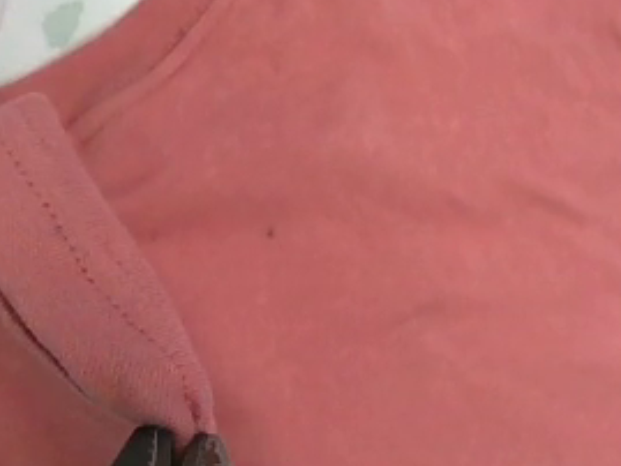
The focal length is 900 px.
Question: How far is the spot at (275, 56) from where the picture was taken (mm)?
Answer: 310 mm

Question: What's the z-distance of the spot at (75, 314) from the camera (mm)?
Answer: 147 mm

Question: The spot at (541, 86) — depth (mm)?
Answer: 360 mm

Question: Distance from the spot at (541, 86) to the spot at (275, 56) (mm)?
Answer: 112 mm

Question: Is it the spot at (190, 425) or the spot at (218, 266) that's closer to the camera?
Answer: the spot at (190, 425)

